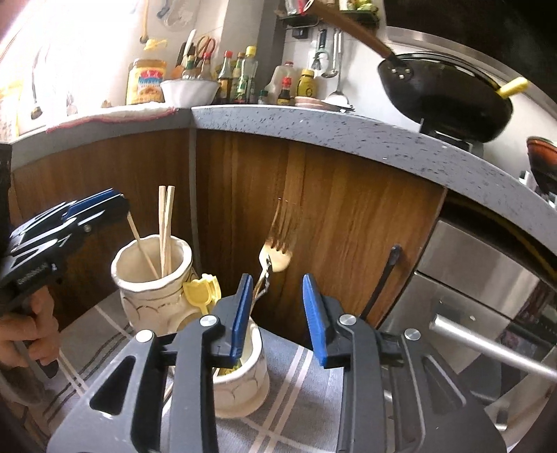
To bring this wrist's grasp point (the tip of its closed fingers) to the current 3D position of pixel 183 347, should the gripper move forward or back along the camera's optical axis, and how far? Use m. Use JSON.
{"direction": "back", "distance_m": 0.069}

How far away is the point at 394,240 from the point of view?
24.1cm

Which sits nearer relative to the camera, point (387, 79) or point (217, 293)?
point (217, 293)

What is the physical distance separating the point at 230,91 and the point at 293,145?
51.2cm

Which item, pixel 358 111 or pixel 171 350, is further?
pixel 358 111

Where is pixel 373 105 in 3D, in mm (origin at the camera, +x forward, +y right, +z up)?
(642, 362, 455)

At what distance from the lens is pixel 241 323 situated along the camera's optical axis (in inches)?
3.16

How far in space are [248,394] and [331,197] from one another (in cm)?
25.0

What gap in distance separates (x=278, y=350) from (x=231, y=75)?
79.3cm

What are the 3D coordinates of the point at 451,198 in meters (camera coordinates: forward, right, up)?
(0.195, 0.214, 0.036)

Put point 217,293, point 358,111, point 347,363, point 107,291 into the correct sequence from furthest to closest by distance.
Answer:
point 358,111 > point 107,291 > point 217,293 > point 347,363

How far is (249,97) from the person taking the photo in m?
0.613

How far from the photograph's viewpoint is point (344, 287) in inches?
12.22

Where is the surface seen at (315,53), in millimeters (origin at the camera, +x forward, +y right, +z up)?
(622, 156, 684)

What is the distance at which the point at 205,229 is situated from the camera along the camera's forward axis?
508 mm

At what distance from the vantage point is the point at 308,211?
0.310m

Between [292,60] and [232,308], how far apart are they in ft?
3.374

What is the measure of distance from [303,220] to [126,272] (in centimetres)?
24.6

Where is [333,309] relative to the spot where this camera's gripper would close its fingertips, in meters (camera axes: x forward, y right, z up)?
(-0.044, 0.024, 0.001)

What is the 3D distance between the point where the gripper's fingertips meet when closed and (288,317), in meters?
0.324

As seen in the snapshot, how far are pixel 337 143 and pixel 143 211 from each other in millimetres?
400

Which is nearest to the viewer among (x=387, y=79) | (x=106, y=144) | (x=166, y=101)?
(x=106, y=144)

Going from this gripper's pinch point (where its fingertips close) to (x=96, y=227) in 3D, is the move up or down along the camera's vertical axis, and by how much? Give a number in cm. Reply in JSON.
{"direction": "up", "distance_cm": 3.7}

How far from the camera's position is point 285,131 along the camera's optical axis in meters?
0.256

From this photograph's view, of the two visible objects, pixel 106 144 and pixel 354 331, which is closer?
pixel 354 331

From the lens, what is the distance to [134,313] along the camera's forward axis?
0.152 m

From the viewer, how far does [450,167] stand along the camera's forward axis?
5.93 inches
